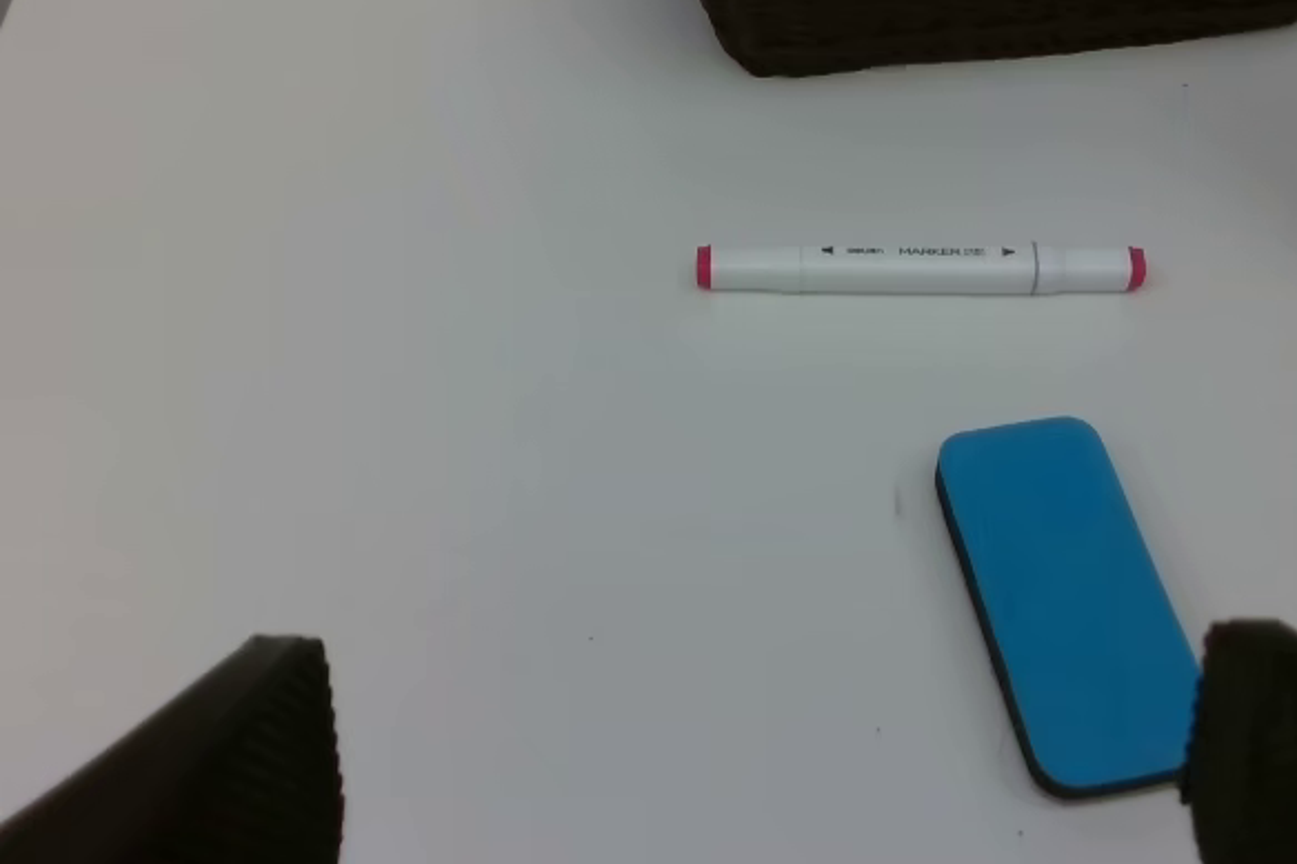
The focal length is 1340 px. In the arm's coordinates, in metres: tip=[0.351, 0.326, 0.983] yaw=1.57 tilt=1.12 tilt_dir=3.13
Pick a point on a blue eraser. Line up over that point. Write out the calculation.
Blue eraser: pixel (1060, 603)
Where the gripper would land: below the picture
Gap right in the picture ≈ 0.092 m
Gap up in the picture ≈ 0.129 m
Picture right, in the arm's axes = (cos(yaw), sin(yaw)) = (cos(1.57), sin(1.57)) = (0.001, 1.000)
Picture up, in the arm's axes = (-sin(yaw), cos(yaw)) = (-1.000, 0.001)
Move = gap right × picture right + gap up × picture up = 0.092 × (0.001, 1.000) + 0.129 × (-1.000, 0.001) = (-0.129, 0.092) m
Goal = tip + move = (0.351, 0.326) + (-0.129, 0.092) = (0.222, 0.418) m
Length of the move = √((-0.129)² + 0.092²) = 0.158 m
Lined up before the move (within 0.02 m)? 0.158 ≥ 0.02, so no
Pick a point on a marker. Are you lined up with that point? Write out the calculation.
Marker: pixel (918, 265)
Where the gripper would land: below the picture
Gap right in the picture ≈ 0.066 m
Gap up in the picture ≈ 0.254 m
Picture right, in the arm's axes = (cos(yaw), sin(yaw)) = (cos(1.57), sin(1.57)) = (0.001, 1.000)
Picture up, in the arm's axes = (-sin(yaw), cos(yaw)) = (-1.000, 0.001)
Move = gap right × picture right + gap up × picture up = 0.066 × (0.001, 1.000) + 0.254 × (-1.000, 0.001) = (-0.254, 0.066) m
Goal = tip + move = (0.351, 0.326) + (-0.254, 0.066) = (0.097, 0.392) m
Length of the move = √((-0.254)² + 0.066²) = 0.262 m
Lined up (within 0.02 m)? 0.262 ≥ 0.02, so no
